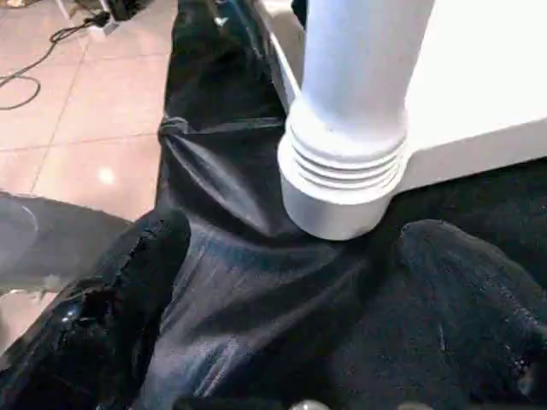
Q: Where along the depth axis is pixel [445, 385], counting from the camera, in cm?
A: 12.9 centimeters or so.
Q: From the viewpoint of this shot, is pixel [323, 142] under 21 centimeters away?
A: Yes
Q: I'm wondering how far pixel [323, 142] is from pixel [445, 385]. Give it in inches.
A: I'd say 4.1 inches.
